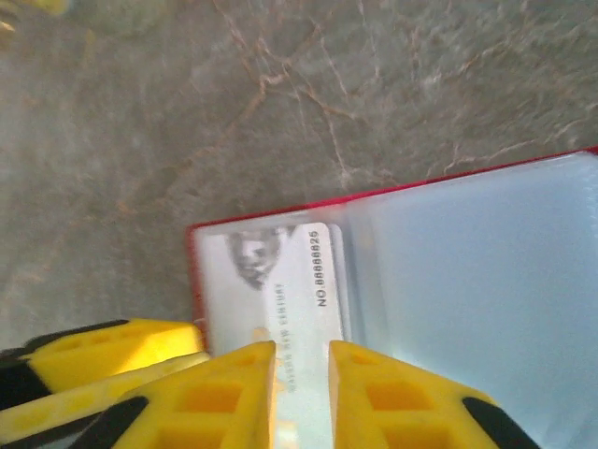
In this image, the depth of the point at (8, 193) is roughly 33.6 cm.
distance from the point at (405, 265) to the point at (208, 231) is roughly 8.4 cm
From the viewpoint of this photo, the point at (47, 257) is 28.7 cm away.
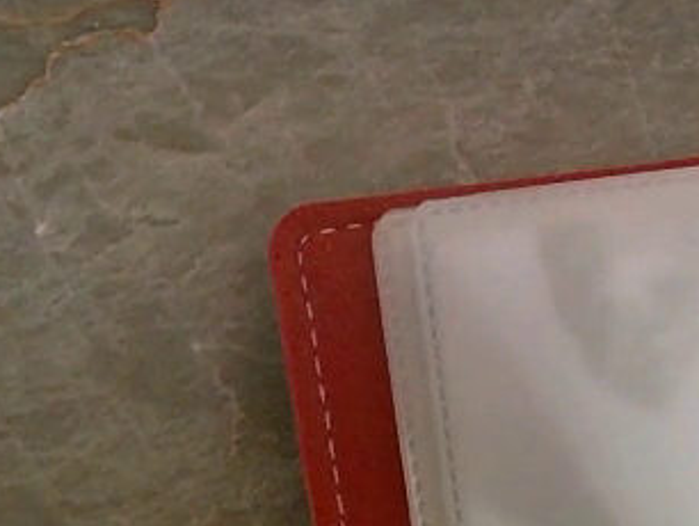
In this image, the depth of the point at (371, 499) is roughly 9.5 cm.
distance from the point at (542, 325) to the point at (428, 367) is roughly 1.3 cm
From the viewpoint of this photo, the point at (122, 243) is 10.3 cm away.
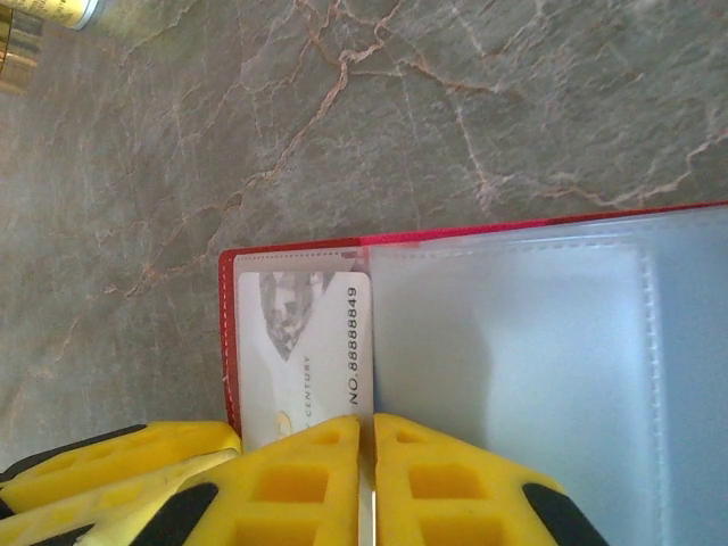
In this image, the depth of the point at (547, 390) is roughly 7.0 cm.
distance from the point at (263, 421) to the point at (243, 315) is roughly 2.9 cm
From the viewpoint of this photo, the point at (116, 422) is 20.7 cm away.
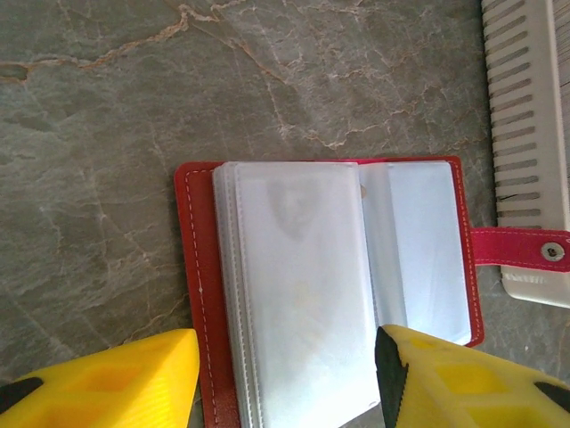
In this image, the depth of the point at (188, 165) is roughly 11.1 cm.
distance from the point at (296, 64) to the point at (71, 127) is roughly 8.9 cm
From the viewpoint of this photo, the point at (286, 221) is 12.0 cm away.
